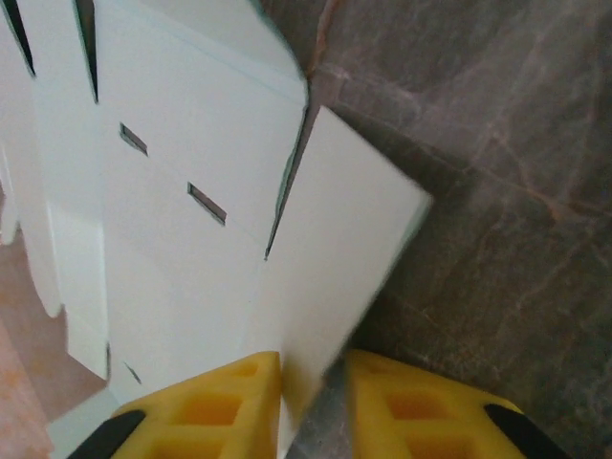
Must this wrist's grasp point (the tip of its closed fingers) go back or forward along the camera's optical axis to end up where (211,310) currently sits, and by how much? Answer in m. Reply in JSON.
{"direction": "forward", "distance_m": 0.041}

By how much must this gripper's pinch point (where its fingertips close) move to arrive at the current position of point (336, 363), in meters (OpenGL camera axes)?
(0.007, -0.001, -0.006)

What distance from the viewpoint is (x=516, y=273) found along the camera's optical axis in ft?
0.204

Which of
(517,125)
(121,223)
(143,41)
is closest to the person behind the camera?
(517,125)

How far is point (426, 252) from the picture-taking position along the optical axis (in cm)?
7.2

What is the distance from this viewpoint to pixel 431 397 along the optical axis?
0.070 meters

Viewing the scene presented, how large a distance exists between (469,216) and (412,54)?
0.030 metres

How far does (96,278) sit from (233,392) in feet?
0.572

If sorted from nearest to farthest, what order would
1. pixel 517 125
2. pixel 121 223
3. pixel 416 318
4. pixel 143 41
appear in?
pixel 517 125 < pixel 416 318 < pixel 143 41 < pixel 121 223

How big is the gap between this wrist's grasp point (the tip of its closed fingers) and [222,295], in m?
0.046

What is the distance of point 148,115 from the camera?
125 mm

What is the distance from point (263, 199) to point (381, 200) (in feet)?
0.120

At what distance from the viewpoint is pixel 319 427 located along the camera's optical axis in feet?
0.365

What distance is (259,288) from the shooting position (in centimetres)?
11.1

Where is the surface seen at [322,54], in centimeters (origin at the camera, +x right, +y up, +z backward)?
(0.3, 3.5, -7.5)

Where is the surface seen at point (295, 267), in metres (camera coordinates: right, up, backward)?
(-0.004, -0.010, -0.096)

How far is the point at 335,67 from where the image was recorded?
74mm

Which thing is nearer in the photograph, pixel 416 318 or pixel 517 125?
pixel 517 125

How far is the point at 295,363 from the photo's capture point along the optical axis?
105 millimetres

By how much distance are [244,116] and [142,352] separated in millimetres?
156

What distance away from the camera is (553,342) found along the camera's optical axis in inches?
2.42

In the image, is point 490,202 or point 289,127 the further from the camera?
point 289,127

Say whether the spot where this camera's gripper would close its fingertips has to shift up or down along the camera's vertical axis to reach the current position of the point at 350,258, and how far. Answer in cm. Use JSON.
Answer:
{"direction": "up", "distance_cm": 2.8}

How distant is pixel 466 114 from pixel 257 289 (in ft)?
0.246

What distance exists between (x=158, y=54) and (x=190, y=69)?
0.017 m

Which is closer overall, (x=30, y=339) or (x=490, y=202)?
(x=490, y=202)

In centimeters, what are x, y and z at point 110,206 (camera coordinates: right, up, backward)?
(-9.0, 0.9, -16.8)
